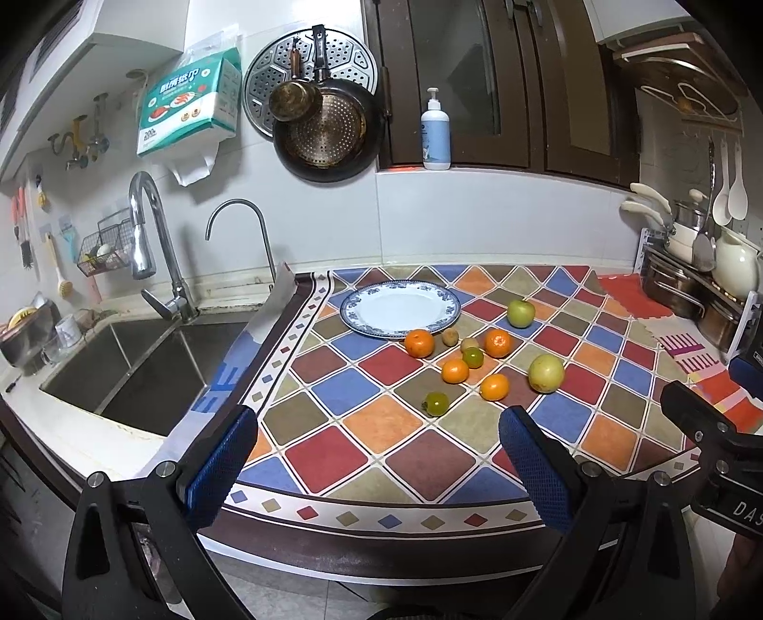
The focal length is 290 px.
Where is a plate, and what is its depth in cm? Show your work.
Pixel: (401, 310)
Opposite edges: (339, 312), (460, 308)
Span in the image = √((460 − 339)² + (312 − 308)²) = 121 px
Actual span ≈ 21.6 cm
Depth = focal length × actual span ÷ span in the image = 290 × 21.6 ÷ 121 = 51.8 cm
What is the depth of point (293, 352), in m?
0.450
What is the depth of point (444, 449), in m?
0.277
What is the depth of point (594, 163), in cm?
52.2
